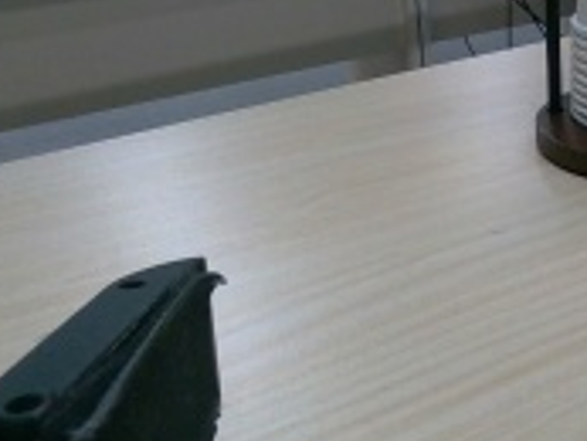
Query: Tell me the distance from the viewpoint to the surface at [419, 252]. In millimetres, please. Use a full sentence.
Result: In this image, the depth of the surface at [419, 252] is roughly 259 millimetres.
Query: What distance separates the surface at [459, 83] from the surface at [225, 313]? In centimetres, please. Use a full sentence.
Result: Measured point to point, the surface at [459, 83] and the surface at [225, 313] are 25.3 centimetres apart.
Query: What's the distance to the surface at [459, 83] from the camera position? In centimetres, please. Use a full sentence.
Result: The surface at [459, 83] sits 43.7 centimetres from the camera.
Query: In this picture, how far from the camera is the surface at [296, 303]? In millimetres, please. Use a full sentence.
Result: The surface at [296, 303] has a depth from the camera of 242 millimetres.
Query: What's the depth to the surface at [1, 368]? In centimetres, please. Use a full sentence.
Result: In camera coordinates, the surface at [1, 368] has a depth of 23.8 centimetres.
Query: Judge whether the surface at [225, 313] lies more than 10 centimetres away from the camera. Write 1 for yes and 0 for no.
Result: 1
